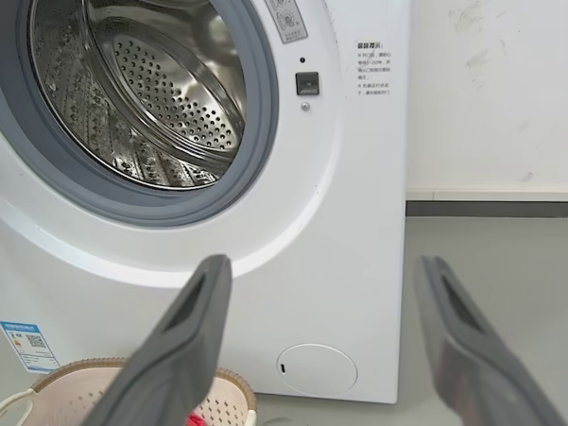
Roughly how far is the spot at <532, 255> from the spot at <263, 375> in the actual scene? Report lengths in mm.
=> 664mm
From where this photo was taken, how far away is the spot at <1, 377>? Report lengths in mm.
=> 834mm
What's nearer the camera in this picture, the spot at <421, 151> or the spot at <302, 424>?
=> the spot at <302, 424>
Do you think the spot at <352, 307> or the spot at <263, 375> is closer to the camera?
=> the spot at <352, 307>
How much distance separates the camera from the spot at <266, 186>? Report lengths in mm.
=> 535mm
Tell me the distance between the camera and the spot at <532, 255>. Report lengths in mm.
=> 977mm
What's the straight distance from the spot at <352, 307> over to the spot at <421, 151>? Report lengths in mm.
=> 617mm
